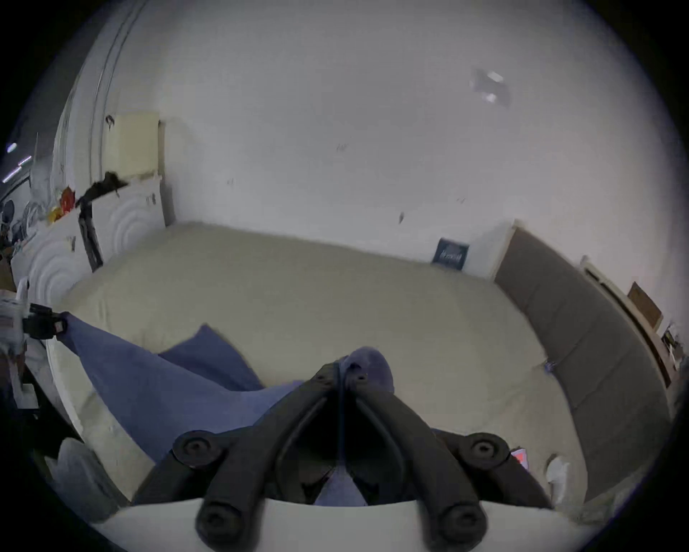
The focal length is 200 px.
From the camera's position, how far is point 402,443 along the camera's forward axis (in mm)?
47

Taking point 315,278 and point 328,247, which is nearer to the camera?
point 315,278

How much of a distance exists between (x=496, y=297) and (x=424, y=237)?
0.457 m

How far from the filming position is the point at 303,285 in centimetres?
67.2

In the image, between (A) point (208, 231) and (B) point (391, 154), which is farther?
(A) point (208, 231)

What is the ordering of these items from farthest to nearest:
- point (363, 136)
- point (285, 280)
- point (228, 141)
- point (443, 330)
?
point (228, 141), point (363, 136), point (285, 280), point (443, 330)

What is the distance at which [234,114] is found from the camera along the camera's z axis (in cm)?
78.1

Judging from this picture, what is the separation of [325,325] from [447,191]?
2.691 feet

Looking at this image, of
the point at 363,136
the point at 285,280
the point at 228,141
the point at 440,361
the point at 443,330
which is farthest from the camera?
the point at 228,141

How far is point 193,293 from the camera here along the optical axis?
0.542 meters

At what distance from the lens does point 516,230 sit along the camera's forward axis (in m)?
0.756

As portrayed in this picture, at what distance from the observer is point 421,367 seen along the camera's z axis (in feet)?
1.434

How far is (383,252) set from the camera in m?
1.034

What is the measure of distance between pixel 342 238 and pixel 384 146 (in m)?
0.506

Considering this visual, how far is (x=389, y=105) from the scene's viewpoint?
689 millimetres

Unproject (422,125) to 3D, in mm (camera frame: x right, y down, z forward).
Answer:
(348, -676, 709)

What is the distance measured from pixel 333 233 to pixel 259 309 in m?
0.621

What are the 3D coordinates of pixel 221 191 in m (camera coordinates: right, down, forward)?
(-0.748, -0.513, 1.023)

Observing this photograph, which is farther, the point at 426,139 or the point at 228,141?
the point at 228,141

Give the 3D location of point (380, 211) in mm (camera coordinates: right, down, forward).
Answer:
(173, -315, 948)

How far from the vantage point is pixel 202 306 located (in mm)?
505

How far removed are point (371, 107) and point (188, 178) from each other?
1.215 metres

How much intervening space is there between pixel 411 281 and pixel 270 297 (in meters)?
0.528
